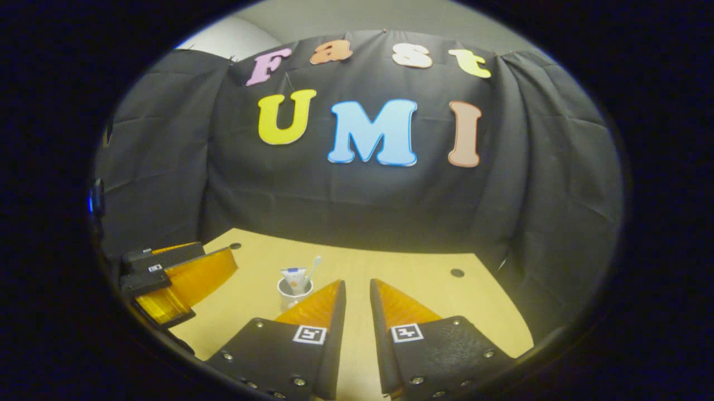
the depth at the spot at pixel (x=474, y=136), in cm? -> Approx. 59.1 cm.
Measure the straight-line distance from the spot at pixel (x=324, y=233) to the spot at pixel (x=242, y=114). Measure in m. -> Approx. 0.907 m.
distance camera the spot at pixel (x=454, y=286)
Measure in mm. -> Approx. 464 mm.
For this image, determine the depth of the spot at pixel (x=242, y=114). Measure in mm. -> Approx. 744 mm.
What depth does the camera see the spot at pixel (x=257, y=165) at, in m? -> Approx. 0.813 m.
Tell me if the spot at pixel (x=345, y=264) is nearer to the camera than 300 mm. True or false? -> False.
